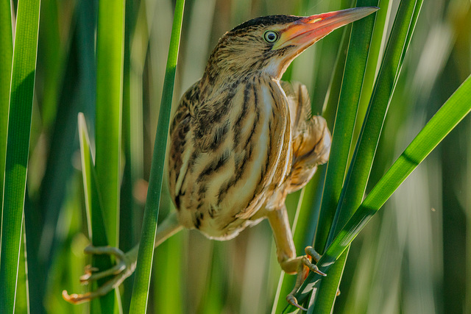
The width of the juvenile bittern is 8.6cm.
